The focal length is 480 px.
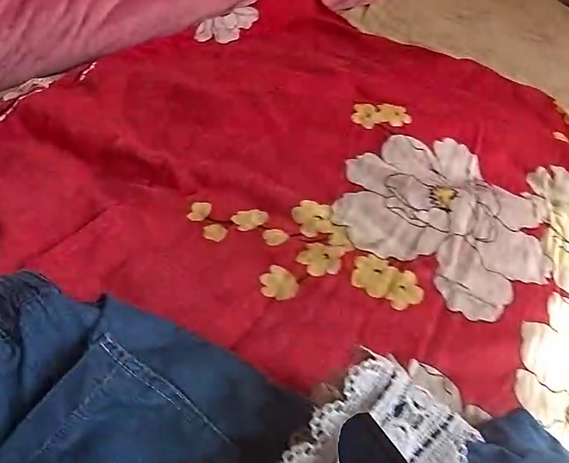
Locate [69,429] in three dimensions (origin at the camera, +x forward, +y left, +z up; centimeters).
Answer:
(16.9, 8.5, -8.1)

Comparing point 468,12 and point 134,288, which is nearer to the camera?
point 134,288

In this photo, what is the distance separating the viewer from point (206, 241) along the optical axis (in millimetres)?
295

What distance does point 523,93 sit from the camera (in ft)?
1.54

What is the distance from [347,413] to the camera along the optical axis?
17.5cm

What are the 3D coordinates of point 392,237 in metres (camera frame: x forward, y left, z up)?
(0.304, -0.070, -0.003)

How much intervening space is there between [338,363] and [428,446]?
0.07 m

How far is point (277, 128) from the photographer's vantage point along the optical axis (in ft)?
1.21

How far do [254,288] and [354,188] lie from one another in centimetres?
11.2

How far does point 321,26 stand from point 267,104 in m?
0.26

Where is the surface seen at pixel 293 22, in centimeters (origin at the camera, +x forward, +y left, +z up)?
(58.4, -2.5, 26.9)

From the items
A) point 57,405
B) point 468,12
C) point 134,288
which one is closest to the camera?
point 57,405

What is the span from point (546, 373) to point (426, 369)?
84mm

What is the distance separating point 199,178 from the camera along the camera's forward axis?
0.33 m

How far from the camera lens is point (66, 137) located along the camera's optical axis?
363 mm

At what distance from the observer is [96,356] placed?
180 mm

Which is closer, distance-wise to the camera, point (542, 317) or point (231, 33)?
point (542, 317)

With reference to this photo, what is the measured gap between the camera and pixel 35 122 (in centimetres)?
37.0

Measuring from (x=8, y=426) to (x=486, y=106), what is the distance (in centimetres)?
47.4

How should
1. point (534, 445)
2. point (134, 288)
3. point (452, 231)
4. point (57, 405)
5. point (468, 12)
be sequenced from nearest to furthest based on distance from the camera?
point (57, 405) → point (534, 445) → point (134, 288) → point (452, 231) → point (468, 12)

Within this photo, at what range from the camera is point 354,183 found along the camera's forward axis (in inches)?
13.30

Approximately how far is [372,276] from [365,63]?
0.31 metres

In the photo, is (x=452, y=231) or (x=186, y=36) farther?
(x=186, y=36)
